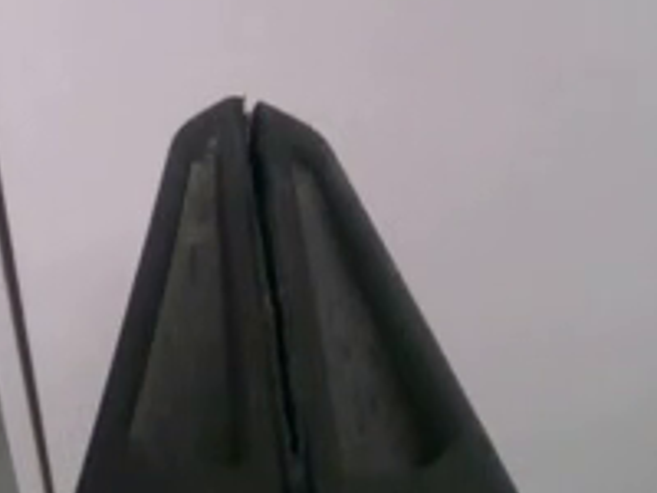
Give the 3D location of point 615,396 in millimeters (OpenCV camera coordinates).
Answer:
(91, 48, 370)

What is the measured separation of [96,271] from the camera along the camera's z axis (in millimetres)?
290

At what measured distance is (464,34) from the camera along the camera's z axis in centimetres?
25.5

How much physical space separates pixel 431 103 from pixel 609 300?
10.1cm

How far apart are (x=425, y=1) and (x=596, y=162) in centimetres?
7.4

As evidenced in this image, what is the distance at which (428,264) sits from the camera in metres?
0.31

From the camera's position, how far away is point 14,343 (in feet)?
1.01

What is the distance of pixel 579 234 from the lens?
0.31 meters

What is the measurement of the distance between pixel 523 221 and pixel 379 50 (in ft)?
0.25

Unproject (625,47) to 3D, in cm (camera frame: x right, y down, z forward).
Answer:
(6.9, -4.8, 26.6)

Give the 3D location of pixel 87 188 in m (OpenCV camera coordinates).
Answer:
(-0.062, -0.015, 0.267)

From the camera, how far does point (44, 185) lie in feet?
0.87

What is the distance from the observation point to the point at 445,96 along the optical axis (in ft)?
0.88

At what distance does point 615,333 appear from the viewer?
0.35 metres

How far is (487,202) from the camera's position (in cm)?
29.6
